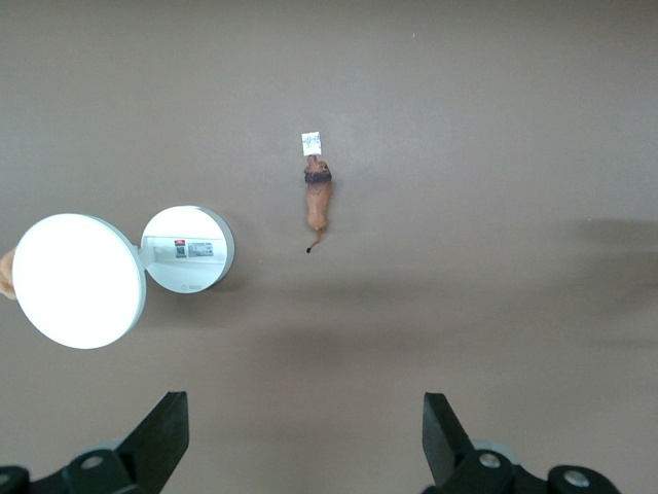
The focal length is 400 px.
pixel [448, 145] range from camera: 53.6 centimeters.
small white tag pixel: [312, 142]
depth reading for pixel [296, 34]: 52.1 centimeters.
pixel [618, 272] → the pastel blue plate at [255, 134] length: Not in the image.
